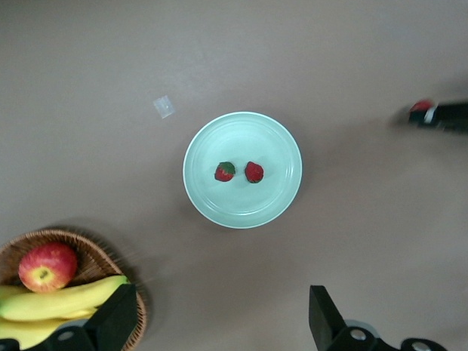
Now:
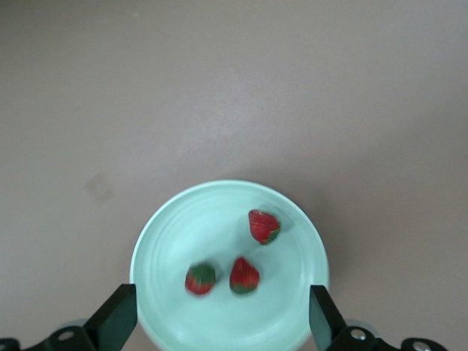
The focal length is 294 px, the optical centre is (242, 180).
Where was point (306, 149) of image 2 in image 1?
[299, 99]
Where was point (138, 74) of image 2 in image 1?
[198, 31]
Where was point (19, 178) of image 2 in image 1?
[108, 92]
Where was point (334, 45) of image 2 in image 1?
[329, 32]
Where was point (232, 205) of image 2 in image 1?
[249, 129]
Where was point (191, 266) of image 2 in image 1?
[218, 164]
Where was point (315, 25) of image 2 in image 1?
[319, 16]
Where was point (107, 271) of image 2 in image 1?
[163, 162]
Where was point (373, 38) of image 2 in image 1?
[353, 31]
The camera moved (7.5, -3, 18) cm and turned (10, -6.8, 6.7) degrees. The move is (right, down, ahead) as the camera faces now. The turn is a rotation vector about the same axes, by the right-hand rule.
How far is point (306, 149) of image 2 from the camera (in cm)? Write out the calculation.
Match in image 1: (299, 99)
Lens distortion: small
Without the rotation = (299, 99) rotated by (-10, 6.8, -6.7) degrees = (327, 143)
Parallax in x = 327 - 306 = 21 px
Pixels from centre = 327 - 242 = 85 px
Depth = (focal length * move right - pixels from centre * move ahead) / parallax = (294 * 7.5 - 85 * 18) / 21 = (2205 - 1530) / 21 = 675 / 21 = 32.1 cm
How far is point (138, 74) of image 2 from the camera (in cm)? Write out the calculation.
Match in image 1: (198, 31)
Lens distortion: small
Without the rotation = (198, 31) rotated by (-10, 6.8, -6.7) degrees = (222, 96)
Parallax in x = 222 - 138 = 84 px
Pixels from centre = 222 - 242 = -20 px
Depth = (focal length * move right - pixels from centre * move ahead) / parallax = (294 * 7.5 - (-20) * 18) / 84 = (2205 - (-360)) / 84 = 2565 / 84 = 30.5 cm
